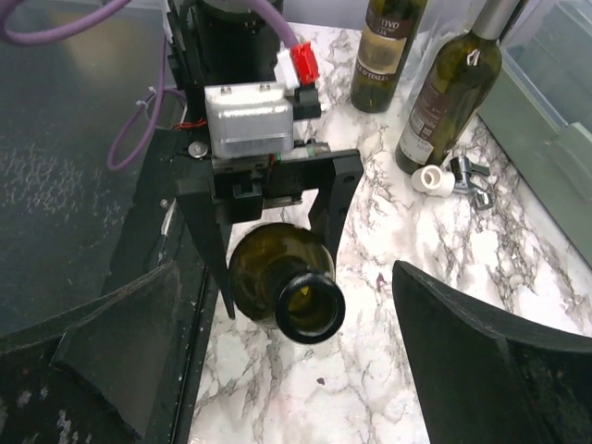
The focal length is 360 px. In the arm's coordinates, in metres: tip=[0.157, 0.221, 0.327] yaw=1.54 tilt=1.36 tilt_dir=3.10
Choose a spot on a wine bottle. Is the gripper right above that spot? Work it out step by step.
Wine bottle: pixel (465, 69)
Going straight down, the gripper lands at: (284, 275)
Gap right in the picture ~ 0.197 m
Gap up in the picture ~ 0.282 m
Picture right, in the arm's axes = (cos(yaw), sin(yaw)) = (cos(1.54), sin(1.54)) = (0.031, 1.000)
Picture up, in the arm's axes = (-sin(yaw), cos(yaw)) = (-1.000, 0.031)
Move = gap right * picture right + gap up * picture up = 0.197 * (0.031, 1.000) + 0.282 * (-1.000, 0.031) = (-0.276, 0.206) m
Goal = tip + move = (0.157, 0.221) + (-0.276, 0.206) = (-0.119, 0.427) m
Distance to move = sqrt((-0.276)**2 + 0.206**2) = 0.344 m
Lined up (within 0.02 m)? 0.344 >= 0.02, so no
